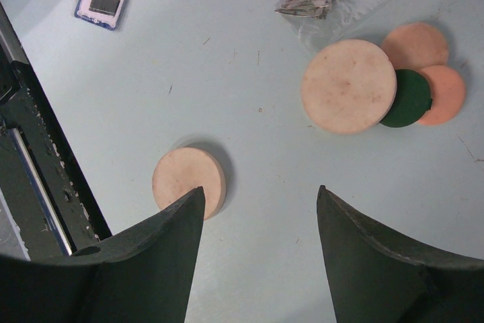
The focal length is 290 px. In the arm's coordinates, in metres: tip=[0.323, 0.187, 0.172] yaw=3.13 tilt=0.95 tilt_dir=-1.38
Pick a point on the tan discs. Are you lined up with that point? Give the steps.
Tan discs: at (348, 85)
Spot straight below the gripper: (301, 181)
Gap right in the picture ≈ 0.047 m
Gap up in the picture ≈ 0.091 m
Picture right, in the arm's axes = (cos(yaw), sin(yaw)) = (cos(3.13), sin(3.13)) = (-1.000, 0.012)
Picture up, in the arm's axes = (-sin(yaw), cos(yaw)) = (-0.012, -1.000)
Move = gap right × picture right + gap up × picture up = 0.047 × (-1.000, 0.012) + 0.091 × (-0.012, -1.000) = (-0.048, -0.090) m
New position = tip + move = (0.323, 0.187) + (-0.048, -0.090) = (0.275, 0.097) m
Length of the move = √((-0.048)² + (-0.090)²) = 0.102 m
Lined up (within 0.02 m)? 0.102 ≥ 0.02, so no
